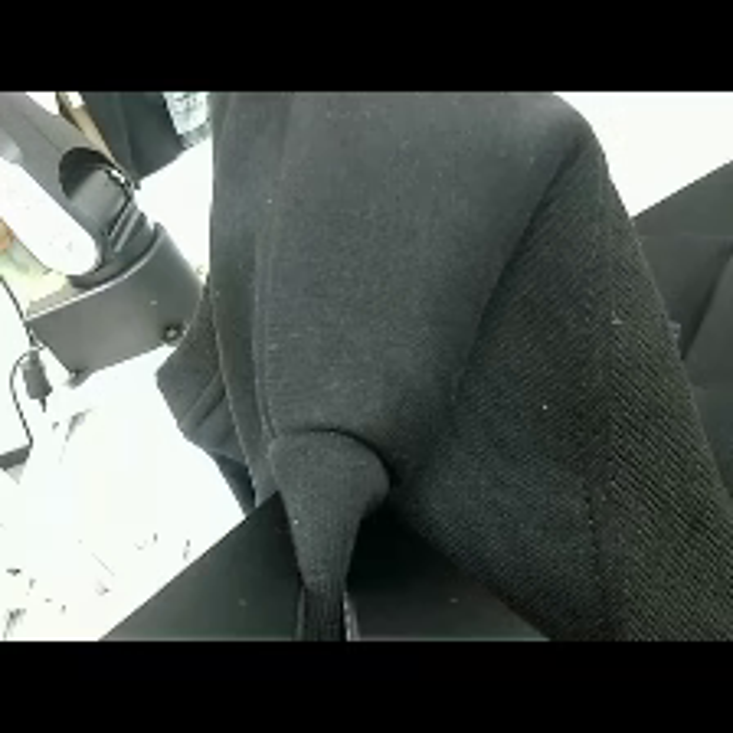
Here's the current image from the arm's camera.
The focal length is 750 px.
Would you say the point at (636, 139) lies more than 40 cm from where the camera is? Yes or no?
Yes.
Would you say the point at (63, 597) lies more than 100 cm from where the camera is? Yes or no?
No.
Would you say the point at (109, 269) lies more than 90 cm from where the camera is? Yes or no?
No.
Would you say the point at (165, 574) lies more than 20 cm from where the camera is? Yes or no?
Yes.
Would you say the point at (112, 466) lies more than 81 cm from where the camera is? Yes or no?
No.
